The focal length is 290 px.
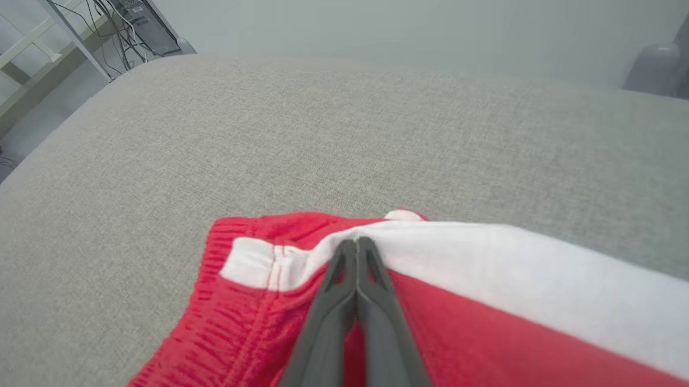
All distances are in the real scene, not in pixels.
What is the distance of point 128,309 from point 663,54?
20.67 inches

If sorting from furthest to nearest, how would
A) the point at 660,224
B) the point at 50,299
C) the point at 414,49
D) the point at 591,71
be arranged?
the point at 414,49, the point at 591,71, the point at 50,299, the point at 660,224

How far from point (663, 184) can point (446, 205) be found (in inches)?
4.25

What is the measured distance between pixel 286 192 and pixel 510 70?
36.1 cm

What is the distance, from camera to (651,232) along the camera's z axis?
0.400 ft

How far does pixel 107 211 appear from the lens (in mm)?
232

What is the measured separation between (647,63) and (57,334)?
1.884ft

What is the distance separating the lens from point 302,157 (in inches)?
8.20

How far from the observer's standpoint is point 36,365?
0.543 feet

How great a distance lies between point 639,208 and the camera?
0.429ft

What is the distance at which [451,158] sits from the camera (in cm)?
17.7

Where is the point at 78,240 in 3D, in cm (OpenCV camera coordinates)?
(-21.1, 3.7, 22.5)

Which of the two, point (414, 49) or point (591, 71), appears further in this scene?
point (414, 49)

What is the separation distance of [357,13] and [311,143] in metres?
0.329

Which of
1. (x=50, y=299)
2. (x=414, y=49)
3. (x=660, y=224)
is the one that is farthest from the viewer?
(x=414, y=49)

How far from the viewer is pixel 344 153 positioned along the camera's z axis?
20.3cm

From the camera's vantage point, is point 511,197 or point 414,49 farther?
point 414,49

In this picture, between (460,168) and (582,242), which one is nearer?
(582,242)

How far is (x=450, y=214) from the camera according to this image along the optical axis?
0.153 meters

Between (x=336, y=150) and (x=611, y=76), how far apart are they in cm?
35.7

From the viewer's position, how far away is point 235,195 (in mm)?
203

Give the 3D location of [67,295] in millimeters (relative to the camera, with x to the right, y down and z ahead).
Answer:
(-190, 70, 192)

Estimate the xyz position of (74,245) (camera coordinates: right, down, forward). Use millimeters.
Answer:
(-212, 41, 222)
